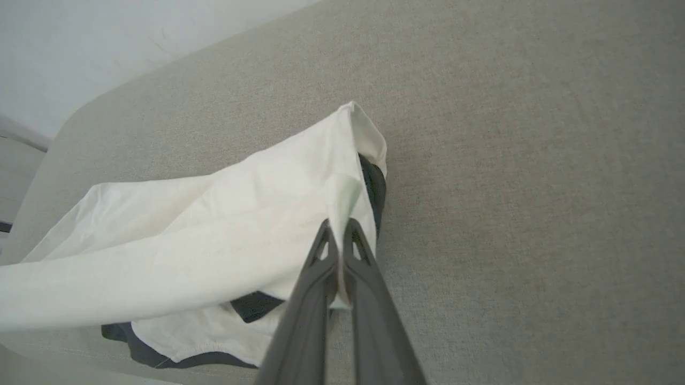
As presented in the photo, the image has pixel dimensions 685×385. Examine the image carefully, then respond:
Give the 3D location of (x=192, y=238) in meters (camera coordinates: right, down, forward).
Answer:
(-0.090, 0.028, 0.160)

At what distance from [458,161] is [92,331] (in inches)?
16.88

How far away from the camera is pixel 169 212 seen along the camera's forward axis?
25.1 cm

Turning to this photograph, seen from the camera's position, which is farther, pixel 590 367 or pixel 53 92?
pixel 53 92

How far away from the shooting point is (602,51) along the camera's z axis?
0.21 m

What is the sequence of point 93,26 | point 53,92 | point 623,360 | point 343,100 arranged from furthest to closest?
point 53,92, point 93,26, point 343,100, point 623,360

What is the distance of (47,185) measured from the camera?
440 mm

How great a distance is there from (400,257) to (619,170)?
6.40 inches

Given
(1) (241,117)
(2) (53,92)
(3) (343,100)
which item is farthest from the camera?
(2) (53,92)

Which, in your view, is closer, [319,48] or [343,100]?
[343,100]

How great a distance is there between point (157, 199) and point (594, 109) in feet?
1.29

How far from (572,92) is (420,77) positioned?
0.12m

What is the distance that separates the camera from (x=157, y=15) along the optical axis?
1.784ft

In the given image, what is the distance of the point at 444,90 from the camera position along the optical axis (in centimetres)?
23.7

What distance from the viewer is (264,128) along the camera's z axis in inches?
11.28

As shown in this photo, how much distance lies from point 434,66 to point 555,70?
100 mm

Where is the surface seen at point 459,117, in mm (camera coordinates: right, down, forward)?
(101, -63, 221)

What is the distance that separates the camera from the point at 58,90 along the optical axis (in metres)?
0.73

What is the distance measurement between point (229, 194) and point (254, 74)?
0.711 ft

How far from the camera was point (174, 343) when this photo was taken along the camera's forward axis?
0.23 meters

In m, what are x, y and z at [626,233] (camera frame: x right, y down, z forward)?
(0.182, 0.027, 0.158)

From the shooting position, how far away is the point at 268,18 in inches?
21.71

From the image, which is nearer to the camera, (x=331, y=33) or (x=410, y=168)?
(x=410, y=168)
